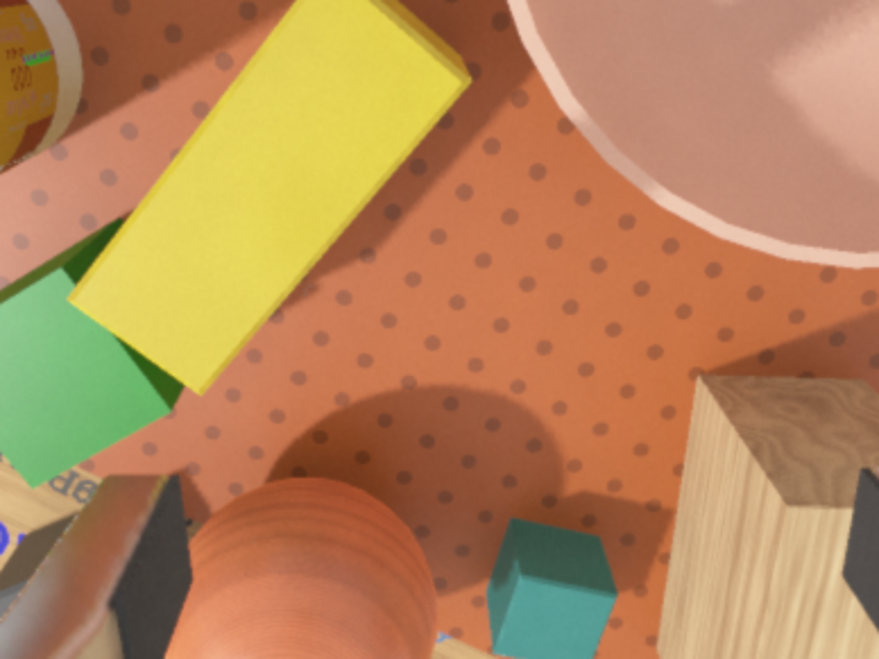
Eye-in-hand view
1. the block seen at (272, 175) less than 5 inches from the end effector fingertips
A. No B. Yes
B
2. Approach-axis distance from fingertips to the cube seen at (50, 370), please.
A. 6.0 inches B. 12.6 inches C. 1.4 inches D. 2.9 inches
D
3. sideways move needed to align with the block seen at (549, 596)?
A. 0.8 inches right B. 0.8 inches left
A
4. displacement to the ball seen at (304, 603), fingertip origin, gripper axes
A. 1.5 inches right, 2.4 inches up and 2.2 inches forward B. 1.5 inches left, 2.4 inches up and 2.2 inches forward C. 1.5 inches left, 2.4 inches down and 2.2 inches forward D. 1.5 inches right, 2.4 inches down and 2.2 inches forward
C
